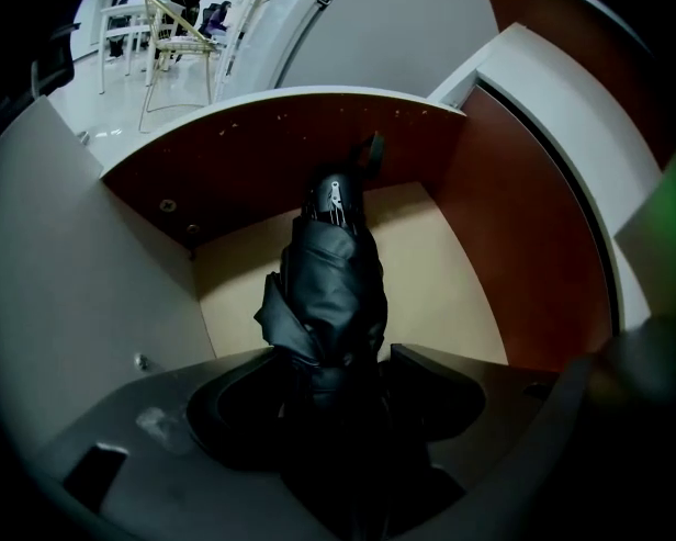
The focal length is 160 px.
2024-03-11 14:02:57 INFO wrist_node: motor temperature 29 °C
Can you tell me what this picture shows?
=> A gripper holds a folded black umbrella over an open drawer with reddish-brown inner sides and a pale bottom, with chairs visible in the background.
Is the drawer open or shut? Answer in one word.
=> Open
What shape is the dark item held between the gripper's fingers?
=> It is long and narrow, roughly like a cylinder.
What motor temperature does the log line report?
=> The log line reports a motor temperature of 29 °C.
Range to the folded black umbrella at x=330, y=281, in cm? No need to be exact.
=> 8cm
